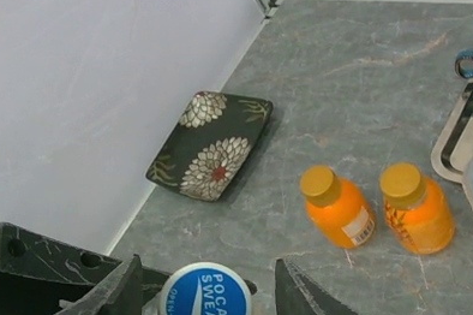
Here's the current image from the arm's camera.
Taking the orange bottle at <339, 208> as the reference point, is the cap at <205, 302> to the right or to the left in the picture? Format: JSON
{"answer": "left"}
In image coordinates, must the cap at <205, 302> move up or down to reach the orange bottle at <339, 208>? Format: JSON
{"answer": "up"}
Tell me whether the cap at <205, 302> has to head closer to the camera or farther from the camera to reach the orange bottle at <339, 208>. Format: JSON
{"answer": "farther"}
